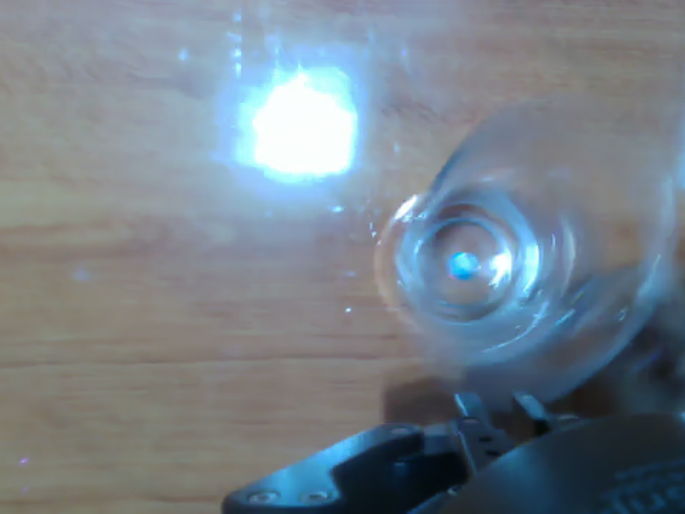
direct distance the spot at x=7, y=130–the cup at x=521, y=271	291 millimetres
depth reading for the spot at x=357, y=387	368 millimetres
the cup at x=521, y=271 range from camera	359 millimetres
camera range to the spot at x=7, y=130	363 millimetres
the spot at x=493, y=80 z distance from camera	352 millimetres
